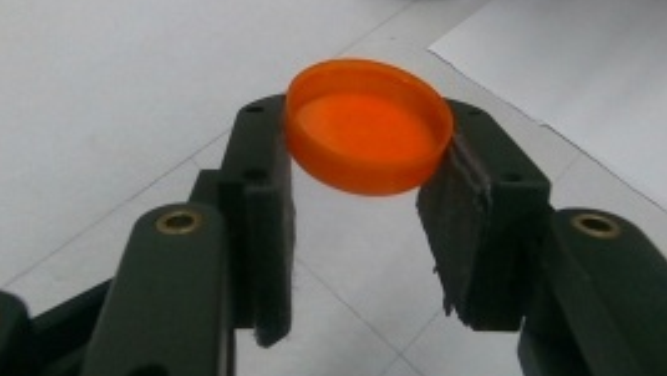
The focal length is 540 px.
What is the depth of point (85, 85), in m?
0.19
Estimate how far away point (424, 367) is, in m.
0.14
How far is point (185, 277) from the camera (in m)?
0.07
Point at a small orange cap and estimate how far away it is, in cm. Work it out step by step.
Location: (367, 128)
Opposite edges: (284, 128), (454, 128)
Span in the image = 454 − 284 = 170 px
True span ≈ 3.2 cm
Depth = focal length × true span / span in the image = 540 × 3.2 / 170 = 10.2 cm
